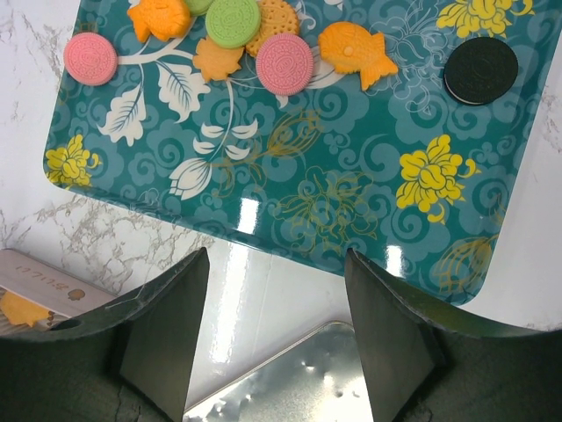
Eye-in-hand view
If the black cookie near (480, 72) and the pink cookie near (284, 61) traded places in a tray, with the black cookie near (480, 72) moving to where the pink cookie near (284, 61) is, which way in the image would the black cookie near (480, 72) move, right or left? Left
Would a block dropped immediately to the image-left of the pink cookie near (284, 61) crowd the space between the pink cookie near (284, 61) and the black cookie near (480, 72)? No
